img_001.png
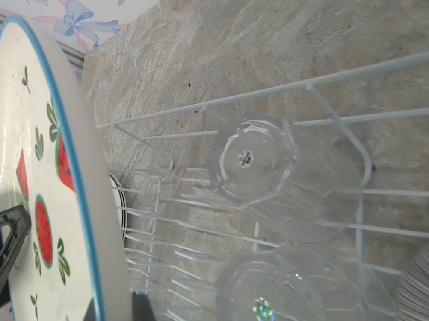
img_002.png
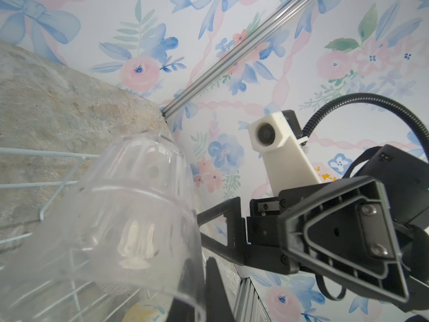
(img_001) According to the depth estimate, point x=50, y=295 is 5.6 inches from the camera.
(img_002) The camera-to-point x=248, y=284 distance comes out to 26.7 inches.
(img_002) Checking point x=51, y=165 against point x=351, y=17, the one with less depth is point x=51, y=165.
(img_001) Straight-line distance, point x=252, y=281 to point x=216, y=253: 6.2 inches.
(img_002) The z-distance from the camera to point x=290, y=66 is 26.0 inches.
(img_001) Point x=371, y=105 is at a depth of 11.8 inches.
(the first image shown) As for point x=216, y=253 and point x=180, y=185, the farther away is point x=180, y=185.
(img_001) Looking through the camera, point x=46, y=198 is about 5.2 inches away.
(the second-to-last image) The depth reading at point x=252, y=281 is 8.1 inches.
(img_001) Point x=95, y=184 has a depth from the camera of 2.6 inches.
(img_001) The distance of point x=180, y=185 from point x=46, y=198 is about 11.2 inches.
